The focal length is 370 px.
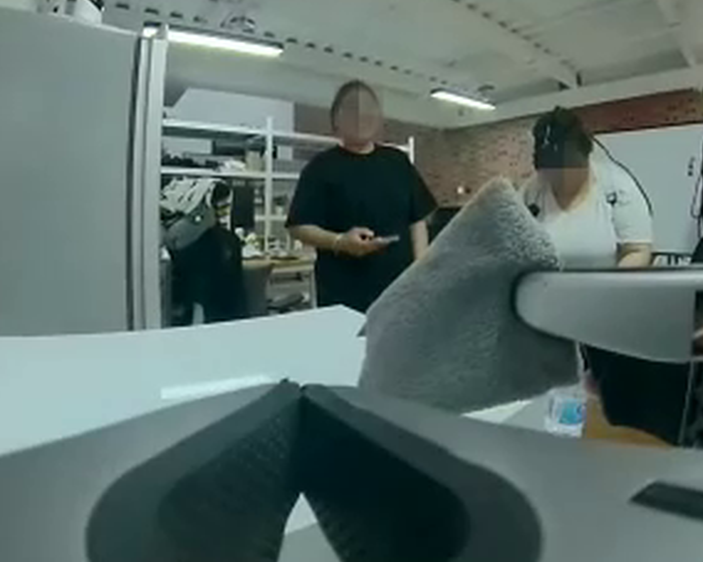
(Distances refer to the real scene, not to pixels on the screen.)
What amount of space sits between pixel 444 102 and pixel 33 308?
227.51 inches

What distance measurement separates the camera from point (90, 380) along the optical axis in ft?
0.90

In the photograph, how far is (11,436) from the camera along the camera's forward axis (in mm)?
186

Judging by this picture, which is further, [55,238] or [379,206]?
[379,206]

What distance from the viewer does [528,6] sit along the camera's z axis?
266.1 cm

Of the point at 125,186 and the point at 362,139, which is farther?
the point at 362,139

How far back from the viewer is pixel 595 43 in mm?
3266

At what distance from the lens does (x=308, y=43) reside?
3502 mm

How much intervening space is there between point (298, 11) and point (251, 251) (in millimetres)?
2251

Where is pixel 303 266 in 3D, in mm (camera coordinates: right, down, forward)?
(-351, -104, 2735)

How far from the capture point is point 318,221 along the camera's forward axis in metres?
1.37

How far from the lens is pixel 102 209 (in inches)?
23.56

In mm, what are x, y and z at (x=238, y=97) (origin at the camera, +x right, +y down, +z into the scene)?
(-1297, -2109, 3835)

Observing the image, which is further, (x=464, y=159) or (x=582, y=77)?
(x=464, y=159)

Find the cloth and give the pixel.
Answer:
(461, 313)

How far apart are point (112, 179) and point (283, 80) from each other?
3860 mm

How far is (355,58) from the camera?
155.60 inches

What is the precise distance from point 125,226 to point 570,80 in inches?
216.09
